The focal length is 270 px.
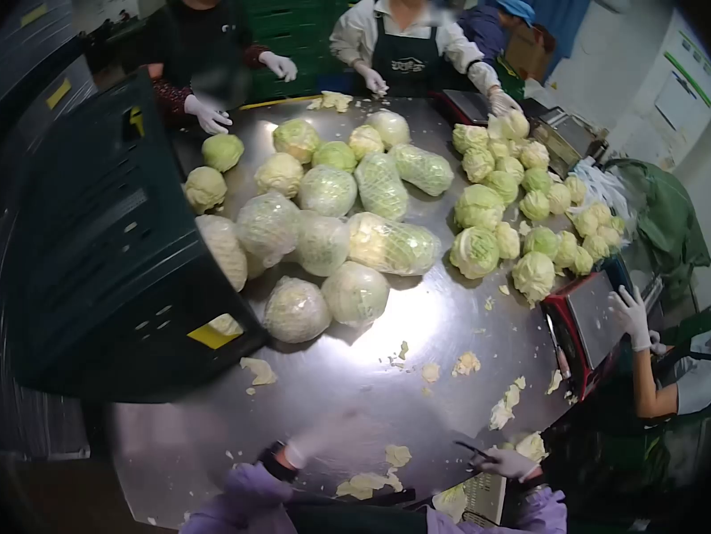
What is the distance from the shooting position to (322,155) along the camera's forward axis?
642 mm

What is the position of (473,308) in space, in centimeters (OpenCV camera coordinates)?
(28.5, 9.9, 61.1)

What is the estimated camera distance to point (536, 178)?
2.550 ft

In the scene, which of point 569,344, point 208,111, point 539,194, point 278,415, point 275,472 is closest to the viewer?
point 275,472

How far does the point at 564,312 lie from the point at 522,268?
0.18m

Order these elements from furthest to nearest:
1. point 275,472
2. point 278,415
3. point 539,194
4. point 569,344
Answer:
point 539,194 → point 569,344 → point 278,415 → point 275,472

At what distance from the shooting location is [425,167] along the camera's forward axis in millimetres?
668

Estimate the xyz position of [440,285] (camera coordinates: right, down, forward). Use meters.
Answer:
(0.203, 0.043, 0.630)

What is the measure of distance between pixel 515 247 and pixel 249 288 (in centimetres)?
66.4

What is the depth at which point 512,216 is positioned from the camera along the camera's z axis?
78.4 centimetres

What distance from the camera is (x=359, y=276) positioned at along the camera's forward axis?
0.48 metres

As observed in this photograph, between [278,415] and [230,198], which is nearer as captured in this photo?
[278,415]

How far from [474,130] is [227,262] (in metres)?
0.81

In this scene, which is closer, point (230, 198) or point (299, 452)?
point (299, 452)

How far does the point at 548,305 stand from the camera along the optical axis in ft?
2.00

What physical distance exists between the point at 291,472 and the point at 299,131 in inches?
28.78

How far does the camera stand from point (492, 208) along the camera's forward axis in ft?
2.01

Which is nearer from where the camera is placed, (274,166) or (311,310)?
(311,310)

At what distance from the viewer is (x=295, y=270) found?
63.5 cm

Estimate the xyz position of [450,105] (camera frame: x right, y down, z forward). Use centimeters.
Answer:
(38.1, -63.0, 89.3)

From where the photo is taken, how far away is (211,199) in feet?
1.95

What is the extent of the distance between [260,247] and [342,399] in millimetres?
326

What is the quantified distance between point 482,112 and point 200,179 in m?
1.00
